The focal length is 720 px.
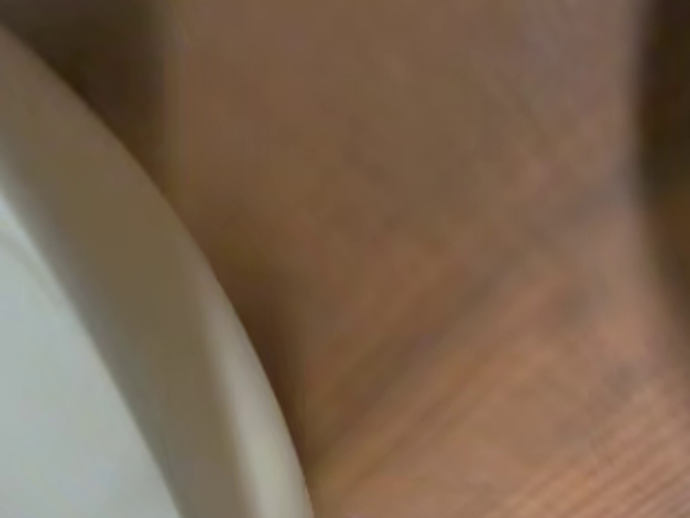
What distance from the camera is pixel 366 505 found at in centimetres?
13.6

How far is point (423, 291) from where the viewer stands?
12.9 cm

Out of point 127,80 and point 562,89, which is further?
point 127,80

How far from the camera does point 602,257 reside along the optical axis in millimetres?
120

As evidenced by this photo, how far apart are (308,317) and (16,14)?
0.284ft

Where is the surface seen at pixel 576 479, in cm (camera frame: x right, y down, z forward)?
(4.0, 3.8, 12.5)

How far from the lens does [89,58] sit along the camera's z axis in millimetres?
142

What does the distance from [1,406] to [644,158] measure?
12.1 cm

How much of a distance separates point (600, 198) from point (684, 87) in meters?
0.02

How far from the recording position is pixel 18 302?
4.98 inches

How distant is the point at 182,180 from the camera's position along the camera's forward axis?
0.459ft

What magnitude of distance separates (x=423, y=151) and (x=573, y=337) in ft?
0.13

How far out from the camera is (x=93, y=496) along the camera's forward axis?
129mm

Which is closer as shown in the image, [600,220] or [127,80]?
[600,220]

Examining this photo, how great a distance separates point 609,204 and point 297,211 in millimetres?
53

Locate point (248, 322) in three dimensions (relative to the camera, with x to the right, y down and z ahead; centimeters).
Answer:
(-1.9, 1.2, 13.9)

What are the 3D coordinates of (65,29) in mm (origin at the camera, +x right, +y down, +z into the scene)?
(-56, -46, 143)

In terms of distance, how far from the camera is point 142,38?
13.9 cm

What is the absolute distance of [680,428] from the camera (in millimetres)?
120

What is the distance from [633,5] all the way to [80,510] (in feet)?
0.42
